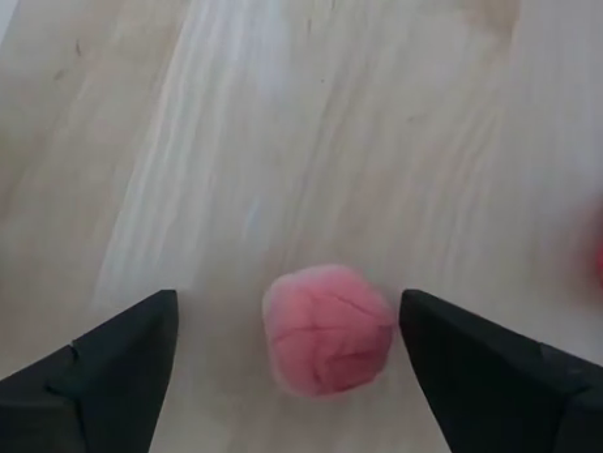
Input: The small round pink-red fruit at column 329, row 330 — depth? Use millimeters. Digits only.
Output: 99
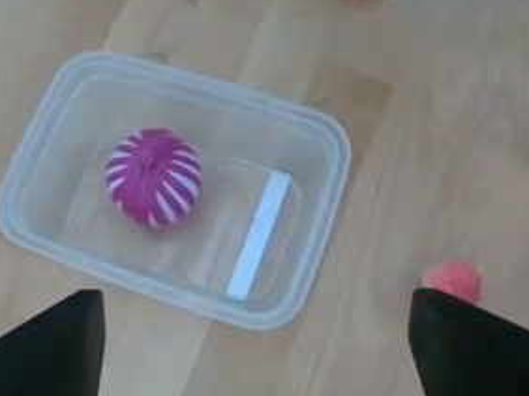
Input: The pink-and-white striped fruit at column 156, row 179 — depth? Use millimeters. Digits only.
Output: 331
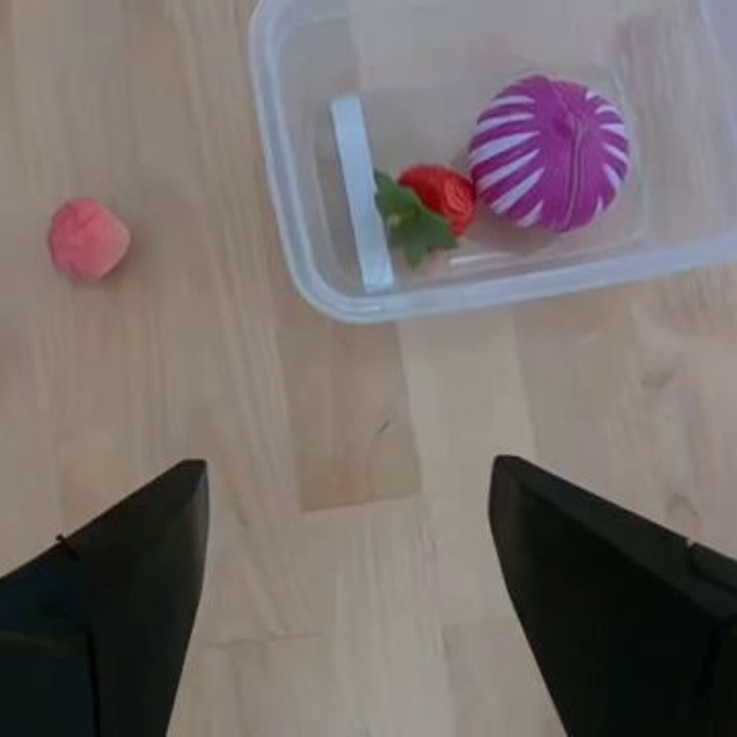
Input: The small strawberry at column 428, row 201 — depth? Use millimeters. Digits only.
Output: 239
